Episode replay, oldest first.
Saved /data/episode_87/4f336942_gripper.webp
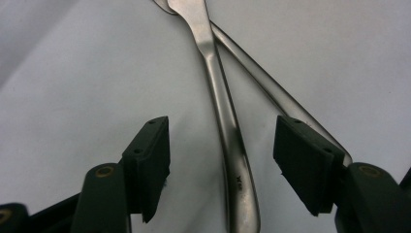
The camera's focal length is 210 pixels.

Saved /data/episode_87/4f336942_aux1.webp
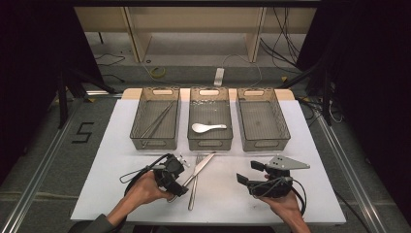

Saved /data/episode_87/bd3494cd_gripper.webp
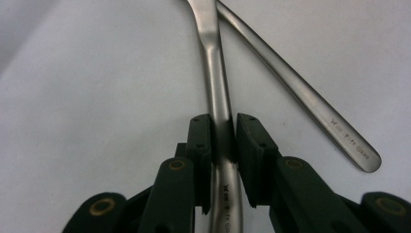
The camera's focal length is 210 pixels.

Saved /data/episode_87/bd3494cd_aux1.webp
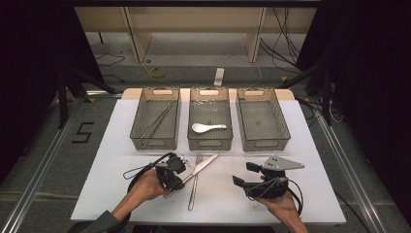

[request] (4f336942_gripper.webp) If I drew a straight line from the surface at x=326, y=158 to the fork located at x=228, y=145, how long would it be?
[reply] About 59 mm
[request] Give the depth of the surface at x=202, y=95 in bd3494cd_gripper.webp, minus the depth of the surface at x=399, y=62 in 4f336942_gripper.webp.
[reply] -23 mm
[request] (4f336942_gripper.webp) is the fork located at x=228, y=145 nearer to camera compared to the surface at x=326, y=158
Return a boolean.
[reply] False
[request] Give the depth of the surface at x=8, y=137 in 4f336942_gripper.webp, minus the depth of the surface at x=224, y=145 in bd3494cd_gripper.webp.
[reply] 24 mm
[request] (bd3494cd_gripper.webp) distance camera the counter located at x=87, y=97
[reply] About 107 mm
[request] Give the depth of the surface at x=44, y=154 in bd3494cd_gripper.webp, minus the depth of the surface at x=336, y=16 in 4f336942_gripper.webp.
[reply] -24 mm
